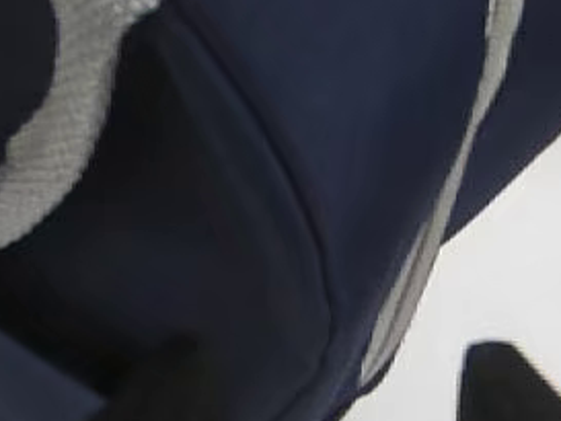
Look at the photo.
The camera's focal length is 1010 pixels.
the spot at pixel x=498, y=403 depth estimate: 10 centimetres
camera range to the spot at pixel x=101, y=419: 10 centimetres
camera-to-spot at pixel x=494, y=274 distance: 43 centimetres
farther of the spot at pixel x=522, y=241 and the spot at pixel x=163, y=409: the spot at pixel x=522, y=241
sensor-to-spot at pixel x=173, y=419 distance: 10 centimetres
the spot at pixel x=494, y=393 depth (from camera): 10 centimetres
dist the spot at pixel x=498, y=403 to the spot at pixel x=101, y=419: 4 centimetres
